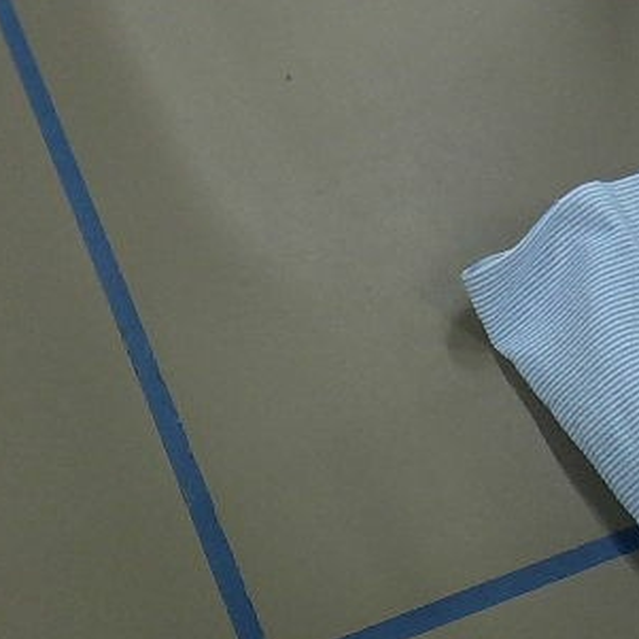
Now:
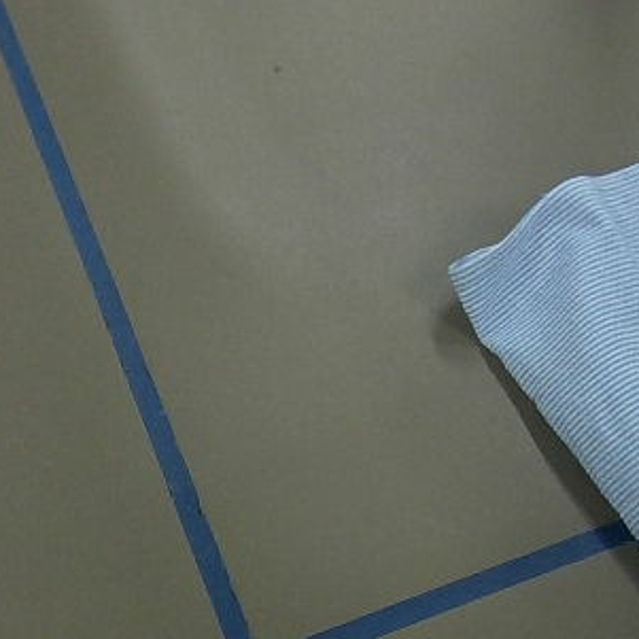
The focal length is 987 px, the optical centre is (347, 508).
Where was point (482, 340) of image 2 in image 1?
[496, 346]
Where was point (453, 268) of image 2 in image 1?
[466, 274]
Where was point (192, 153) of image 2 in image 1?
[204, 161]
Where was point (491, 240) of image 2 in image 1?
[504, 246]
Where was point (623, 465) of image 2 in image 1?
[638, 471]
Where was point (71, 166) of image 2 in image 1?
[84, 174]
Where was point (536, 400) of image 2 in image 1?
[550, 405]
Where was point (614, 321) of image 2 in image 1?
[628, 326]
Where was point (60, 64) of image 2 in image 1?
[73, 73]
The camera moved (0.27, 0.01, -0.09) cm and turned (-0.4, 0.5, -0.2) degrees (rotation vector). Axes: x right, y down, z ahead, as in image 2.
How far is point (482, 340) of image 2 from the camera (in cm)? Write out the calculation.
In image 1: (496, 346)
Lens distortion: small
With the camera's turn undone = (496, 346) rotated by (0.4, -0.5, 0.2) degrees = (488, 340)
Shift in x = 488 - 482 = 6 px, too small to triangulate
Estimated depth ≈ 43.3 cm
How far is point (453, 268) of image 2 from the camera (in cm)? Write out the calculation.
In image 1: (466, 274)
Lens distortion: small
With the camera's turn undone = (466, 274) rotated by (0.4, -0.5, 0.2) degrees = (458, 267)
Shift in x = 458 - 453 = 5 px, too small to triangulate
Estimated depth ≈ 43.3 cm
